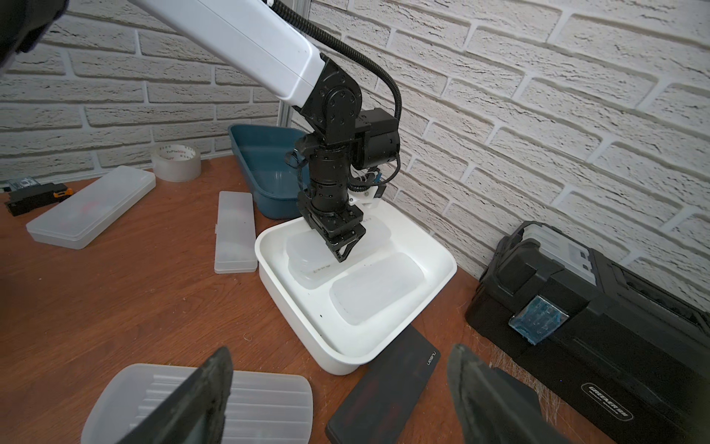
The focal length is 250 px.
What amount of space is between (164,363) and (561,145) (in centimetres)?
72.0

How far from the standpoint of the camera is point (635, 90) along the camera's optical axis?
39.6cm

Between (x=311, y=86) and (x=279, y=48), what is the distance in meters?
0.042

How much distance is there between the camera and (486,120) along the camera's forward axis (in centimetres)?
53.3

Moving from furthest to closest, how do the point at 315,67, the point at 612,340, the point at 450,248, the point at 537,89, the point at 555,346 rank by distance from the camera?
the point at 450,248, the point at 537,89, the point at 555,346, the point at 612,340, the point at 315,67

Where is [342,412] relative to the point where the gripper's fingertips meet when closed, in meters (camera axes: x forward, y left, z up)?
(0.199, 0.001, -0.164)

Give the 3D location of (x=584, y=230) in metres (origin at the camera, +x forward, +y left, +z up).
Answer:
(0.489, -0.478, -0.023)

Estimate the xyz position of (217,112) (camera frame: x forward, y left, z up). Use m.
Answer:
(0.713, 0.356, 0.282)

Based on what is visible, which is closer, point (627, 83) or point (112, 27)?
point (627, 83)

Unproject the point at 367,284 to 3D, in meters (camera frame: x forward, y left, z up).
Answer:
(0.457, -0.046, -0.113)

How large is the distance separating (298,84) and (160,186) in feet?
1.462

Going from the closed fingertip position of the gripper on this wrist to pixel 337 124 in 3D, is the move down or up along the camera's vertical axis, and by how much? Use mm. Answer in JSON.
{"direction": "up", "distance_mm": 149}

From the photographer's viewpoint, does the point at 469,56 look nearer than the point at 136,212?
No

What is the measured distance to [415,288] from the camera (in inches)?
19.67

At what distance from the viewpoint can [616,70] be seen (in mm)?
402

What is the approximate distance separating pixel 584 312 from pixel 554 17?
45.4cm

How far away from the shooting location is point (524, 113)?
491 millimetres

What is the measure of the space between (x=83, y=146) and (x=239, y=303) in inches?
19.43

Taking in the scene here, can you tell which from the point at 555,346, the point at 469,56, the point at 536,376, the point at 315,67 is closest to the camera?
the point at 315,67

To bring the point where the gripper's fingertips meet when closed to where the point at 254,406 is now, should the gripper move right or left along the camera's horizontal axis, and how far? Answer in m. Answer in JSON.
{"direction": "left", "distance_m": 0.099}

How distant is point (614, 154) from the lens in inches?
17.12

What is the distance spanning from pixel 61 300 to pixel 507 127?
781mm

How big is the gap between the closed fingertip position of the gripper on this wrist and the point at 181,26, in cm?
24.4

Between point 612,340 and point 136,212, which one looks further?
point 136,212

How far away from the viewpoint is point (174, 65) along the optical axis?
584 mm

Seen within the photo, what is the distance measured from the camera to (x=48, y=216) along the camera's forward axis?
1.243 ft

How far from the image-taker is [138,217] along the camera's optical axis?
17.83 inches
